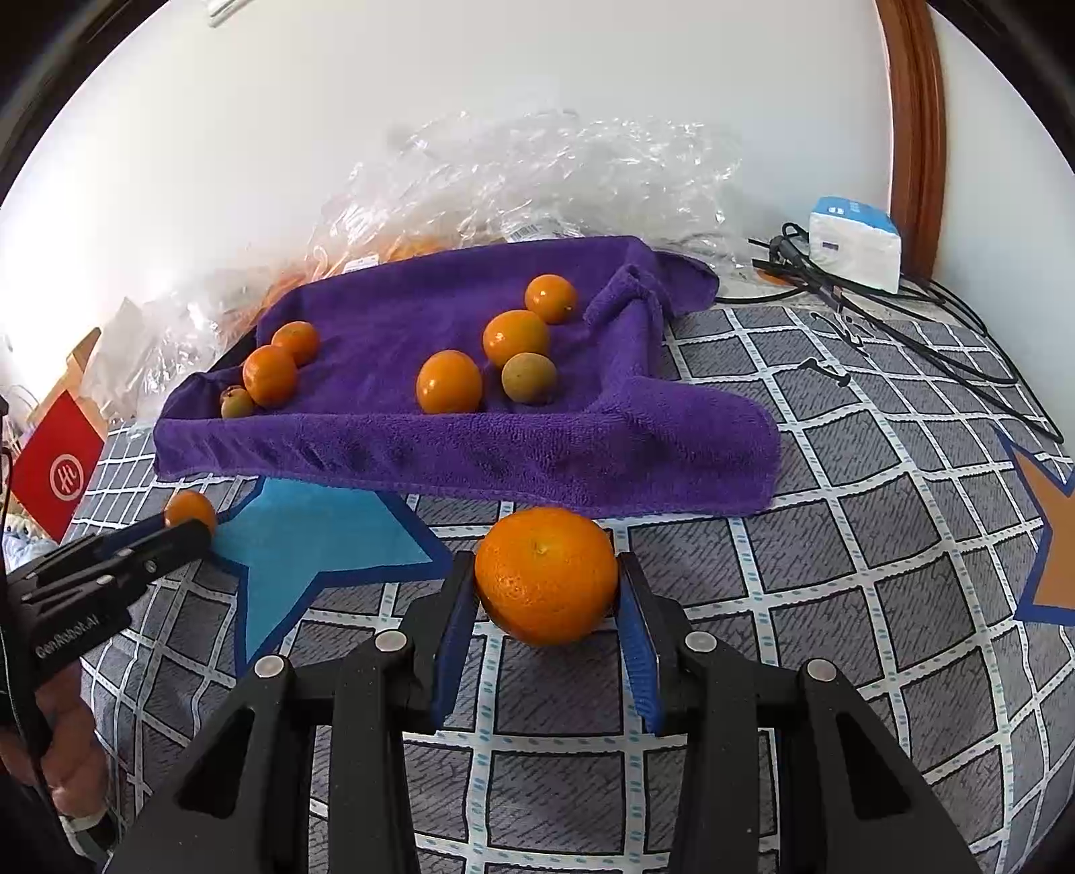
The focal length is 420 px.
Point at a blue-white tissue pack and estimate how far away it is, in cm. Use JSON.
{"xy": [852, 238], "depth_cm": 23.9}
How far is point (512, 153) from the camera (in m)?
0.330
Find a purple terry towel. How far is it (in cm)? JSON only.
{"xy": [625, 441], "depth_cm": 13.4}
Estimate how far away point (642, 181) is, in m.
0.308
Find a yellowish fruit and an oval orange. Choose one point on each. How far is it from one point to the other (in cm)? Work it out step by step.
Yellowish fruit: at (528, 377), depth ≈ 18.4 cm
Oval orange: at (517, 332), depth ≈ 19.7 cm
Difference across the image ≈ 2.6 cm
Depth difference = 19.7 - 18.4 = 1.3 cm
Distance = √(difference across the image² + depth difference²) = √(2.6² + 1.3²) = 2.9 cm
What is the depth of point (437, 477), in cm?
16.1
